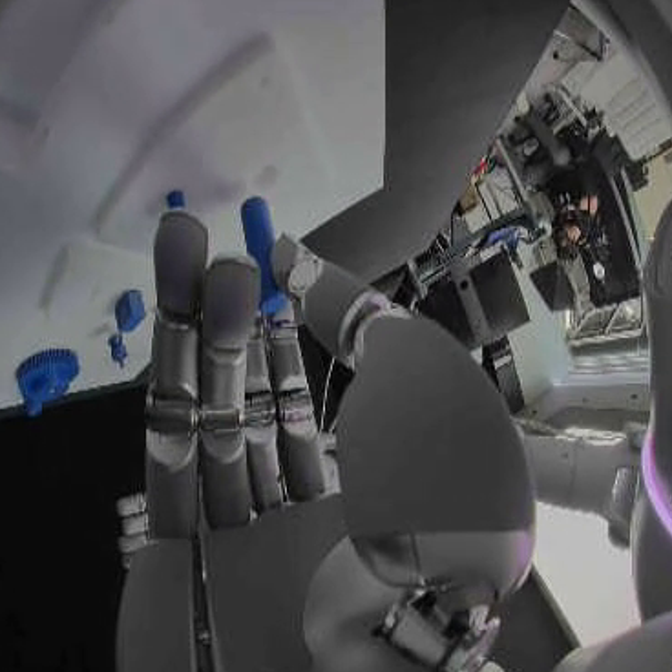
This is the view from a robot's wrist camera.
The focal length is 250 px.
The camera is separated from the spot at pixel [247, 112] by 9cm.
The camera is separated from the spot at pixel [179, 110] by 7cm.
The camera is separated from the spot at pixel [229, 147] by 10cm.
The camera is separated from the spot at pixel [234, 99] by 8cm.
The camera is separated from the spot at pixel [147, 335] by 21cm.
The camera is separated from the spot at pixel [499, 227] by 89cm.
